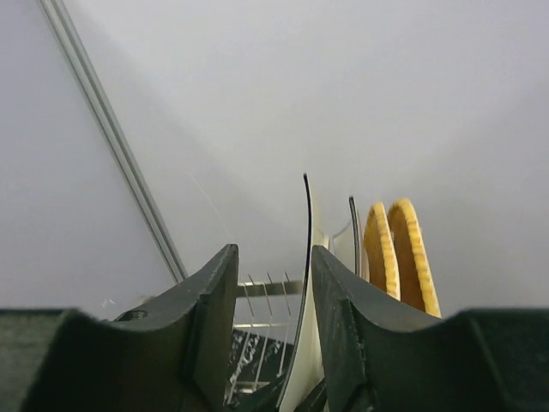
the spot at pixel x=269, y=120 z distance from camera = 55 centimetres
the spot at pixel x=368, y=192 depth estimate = 53 centimetres
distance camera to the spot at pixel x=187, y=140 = 65 centimetres
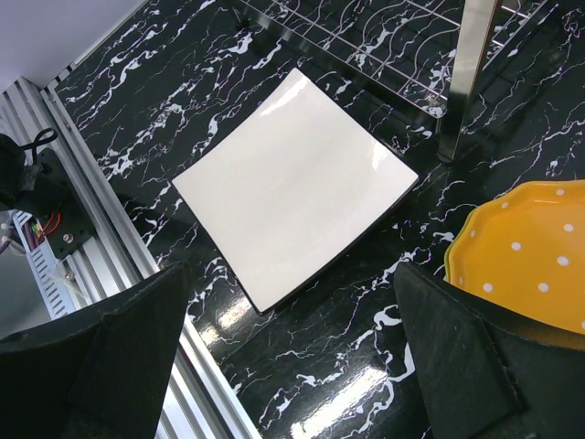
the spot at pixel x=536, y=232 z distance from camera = 33 centimetres
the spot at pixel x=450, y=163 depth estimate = 40 centimetres
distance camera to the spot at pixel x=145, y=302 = 10 centimetres
